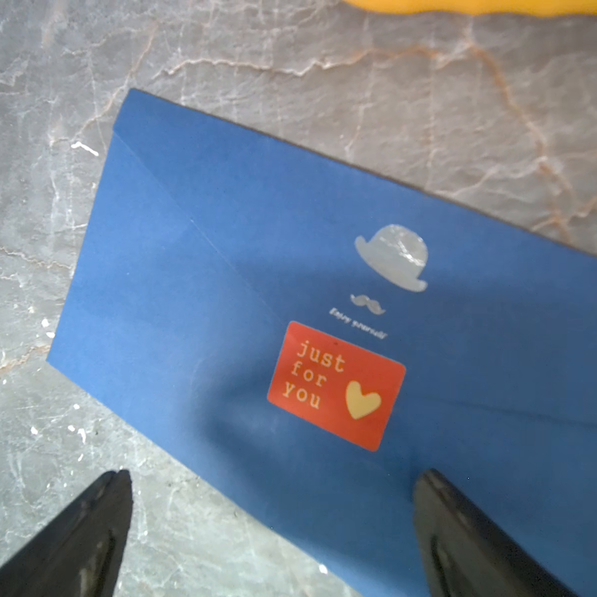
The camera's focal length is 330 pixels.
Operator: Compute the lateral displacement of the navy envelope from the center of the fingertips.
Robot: right by 3.1 inches
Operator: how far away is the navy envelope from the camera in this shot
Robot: approximately 3.4 inches
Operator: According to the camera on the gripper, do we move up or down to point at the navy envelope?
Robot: up
